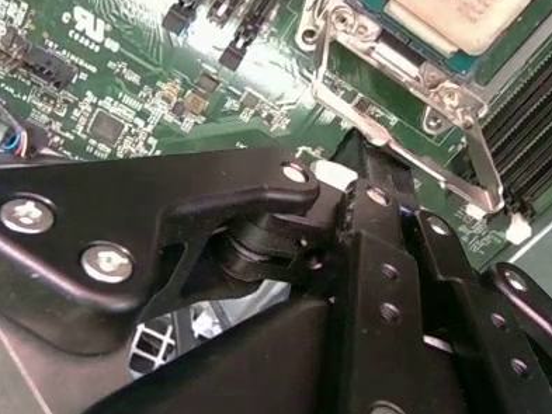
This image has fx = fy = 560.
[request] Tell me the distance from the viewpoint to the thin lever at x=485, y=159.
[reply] about 19 cm
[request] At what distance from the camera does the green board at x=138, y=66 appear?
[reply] about 20 cm
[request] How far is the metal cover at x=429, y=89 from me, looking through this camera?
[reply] about 19 cm
